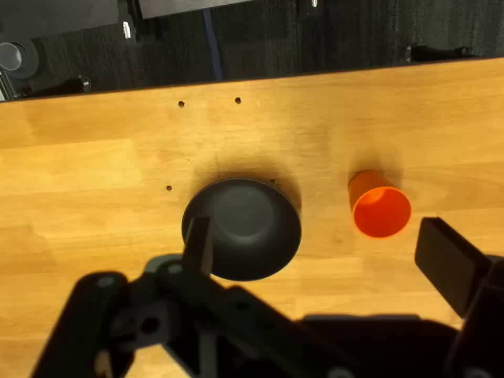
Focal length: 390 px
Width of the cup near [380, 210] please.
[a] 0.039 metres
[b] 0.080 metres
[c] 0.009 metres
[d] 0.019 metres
[b]
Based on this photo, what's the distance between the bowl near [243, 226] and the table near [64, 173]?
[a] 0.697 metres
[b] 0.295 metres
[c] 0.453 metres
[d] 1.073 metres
[b]
